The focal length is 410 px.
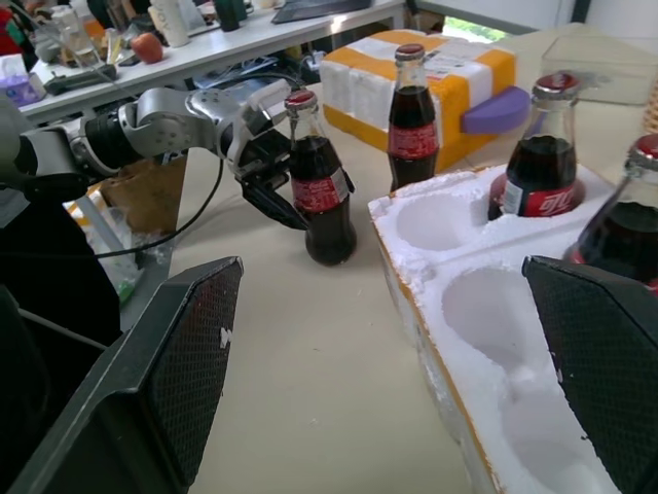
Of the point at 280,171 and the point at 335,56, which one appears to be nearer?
the point at 280,171

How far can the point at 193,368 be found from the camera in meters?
0.070

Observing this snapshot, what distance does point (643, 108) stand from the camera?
0.499m

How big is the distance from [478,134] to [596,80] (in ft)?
0.725

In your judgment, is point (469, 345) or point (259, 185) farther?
point (259, 185)

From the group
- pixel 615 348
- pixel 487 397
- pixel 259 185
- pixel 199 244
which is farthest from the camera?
pixel 199 244

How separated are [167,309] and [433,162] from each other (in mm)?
380

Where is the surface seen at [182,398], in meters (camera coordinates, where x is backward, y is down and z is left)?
(-0.066, 0.025, 0.023)

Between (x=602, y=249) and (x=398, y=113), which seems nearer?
(x=602, y=249)

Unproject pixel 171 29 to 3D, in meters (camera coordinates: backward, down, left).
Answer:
(-1.365, -0.733, 0.518)

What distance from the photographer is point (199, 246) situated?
47.7 cm

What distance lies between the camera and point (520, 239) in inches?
10.53

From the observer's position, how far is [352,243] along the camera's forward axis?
41.1 cm

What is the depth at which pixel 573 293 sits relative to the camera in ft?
0.269

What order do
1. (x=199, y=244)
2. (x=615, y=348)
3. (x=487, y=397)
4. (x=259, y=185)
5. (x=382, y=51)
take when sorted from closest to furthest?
(x=615, y=348) < (x=487, y=397) < (x=259, y=185) < (x=199, y=244) < (x=382, y=51)

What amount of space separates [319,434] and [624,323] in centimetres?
26.1

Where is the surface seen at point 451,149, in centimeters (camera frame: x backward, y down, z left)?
(-48.4, -11.5, -15.2)

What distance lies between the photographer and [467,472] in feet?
0.822

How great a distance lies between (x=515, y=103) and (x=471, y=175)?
20.9cm

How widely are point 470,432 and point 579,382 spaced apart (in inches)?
5.07

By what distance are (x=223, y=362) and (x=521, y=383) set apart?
0.606ft

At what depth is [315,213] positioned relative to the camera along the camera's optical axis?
0.375 metres

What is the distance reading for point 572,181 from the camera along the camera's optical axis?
272 millimetres
